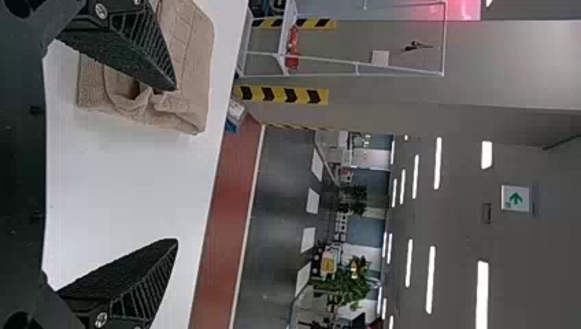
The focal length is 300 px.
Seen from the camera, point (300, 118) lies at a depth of 2.81 m.
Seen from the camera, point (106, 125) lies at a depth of 0.35 m.
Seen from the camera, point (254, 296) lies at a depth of 3.79 m.
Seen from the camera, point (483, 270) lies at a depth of 3.55 m.
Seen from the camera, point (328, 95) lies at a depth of 2.32 m.
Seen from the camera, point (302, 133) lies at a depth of 5.65 m.
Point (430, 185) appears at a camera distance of 6.95 m.
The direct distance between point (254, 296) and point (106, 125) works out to 3.87 m.
